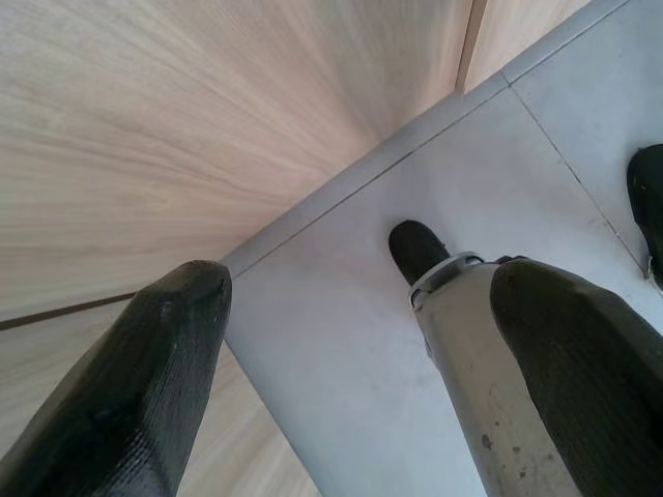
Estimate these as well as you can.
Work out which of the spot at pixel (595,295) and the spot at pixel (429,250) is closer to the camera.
The spot at pixel (595,295)
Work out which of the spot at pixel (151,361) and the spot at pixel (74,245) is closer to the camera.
The spot at pixel (151,361)
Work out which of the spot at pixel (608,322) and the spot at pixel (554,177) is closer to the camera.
The spot at pixel (608,322)
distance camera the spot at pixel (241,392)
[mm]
635 mm
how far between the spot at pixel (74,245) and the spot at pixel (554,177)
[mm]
581 mm
